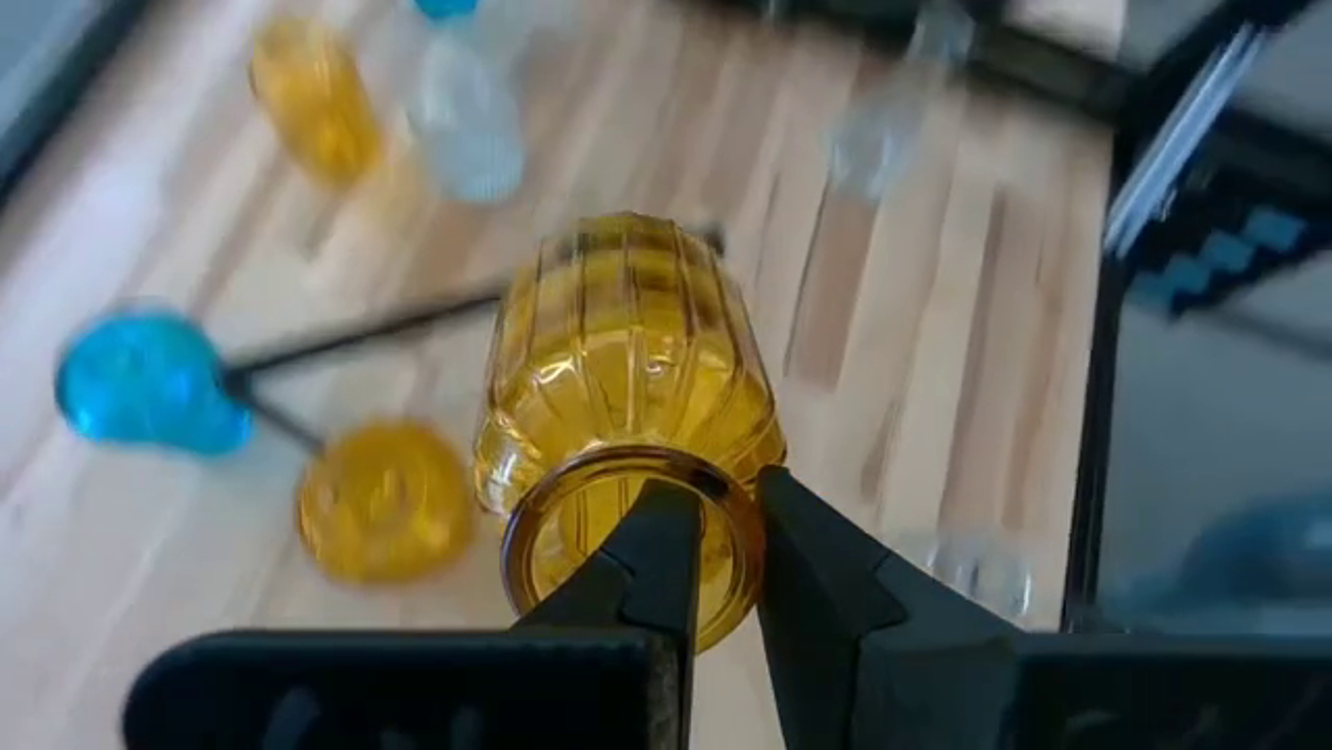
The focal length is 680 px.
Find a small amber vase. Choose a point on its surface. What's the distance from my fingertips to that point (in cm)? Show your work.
Where the fingertips would meet: pixel (733, 498), depth ~ 11.0 cm
Small amber vase: pixel (627, 382), depth ~ 10.3 cm
Ahead = object depth - fingertip depth = 10.3 - 11.0 = -0.7 cm
Right of the fingertips ~ -1.7 cm
Down from the fingertips ~ -1.9 cm
Total distance = sqrt(ahead**2 + right**2 + down**2) = sqrt((-0.7)**2 + (-1.7)**2 + (-1.9)**2) = 2.6 cm
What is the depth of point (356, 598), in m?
0.385
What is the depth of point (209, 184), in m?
0.443
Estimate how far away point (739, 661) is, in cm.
36.3
